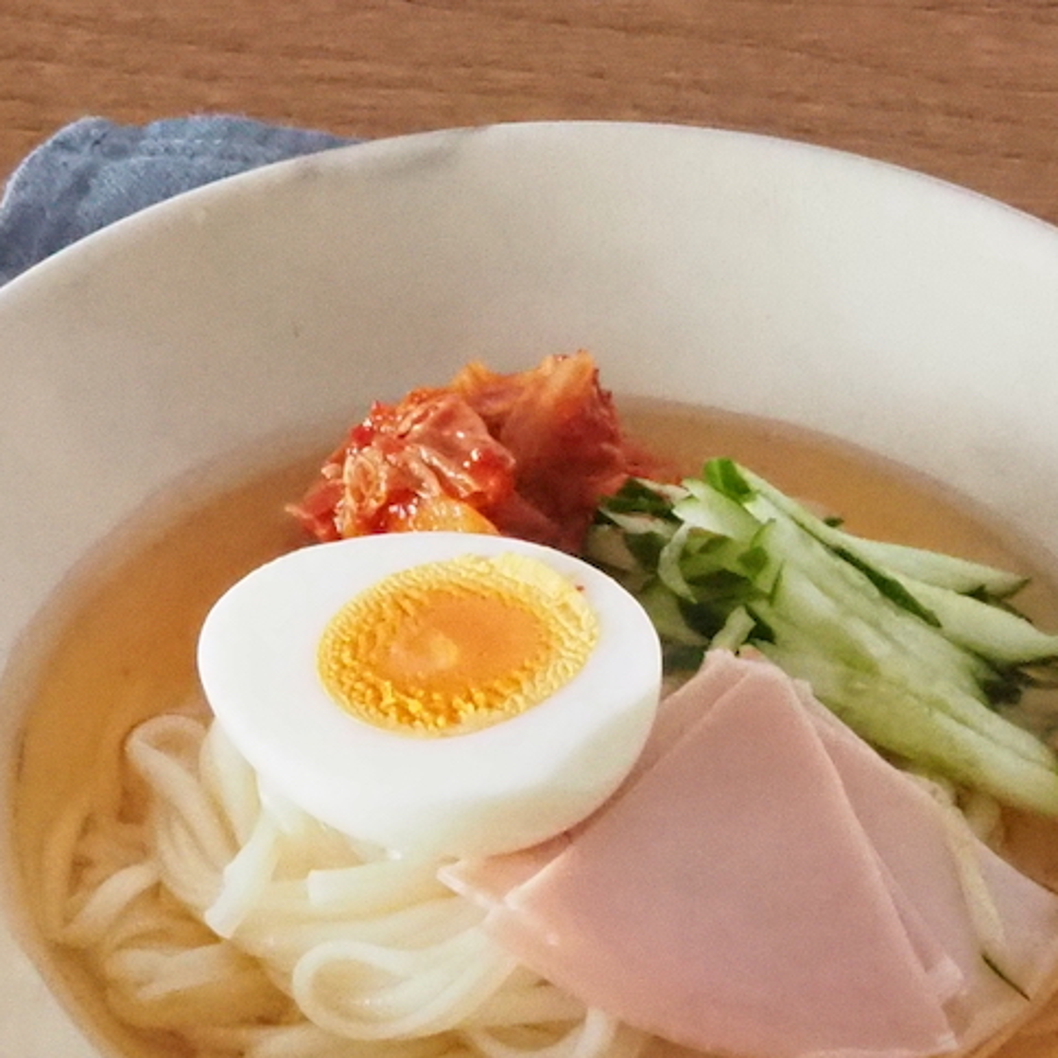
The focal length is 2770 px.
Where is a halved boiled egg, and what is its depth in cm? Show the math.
Location: (433, 687)
Opposite edges: (197, 665), (652, 704)
Size in the image = sqrt((652 - 197)^2 + (704 - 665)^2) = 457 px
Actual size ≈ 5.4 cm
Depth = focal length * actual size / size in the image = 2770 * 5.4 / 457 = 32.7 cm
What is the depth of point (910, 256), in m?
0.371
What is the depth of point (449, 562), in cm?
33.9
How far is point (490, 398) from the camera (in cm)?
36.0
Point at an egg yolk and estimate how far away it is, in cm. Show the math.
Location: (457, 643)
Opposite edges: (320, 674), (593, 615)
Size in the image = sqrt((593 - 320)^2 + (674 - 615)^2) = 279 px
Actual size ≈ 3.4 cm
Depth = focal length * actual size / size in the image = 2770 * 3.4 / 279 = 33.8 cm
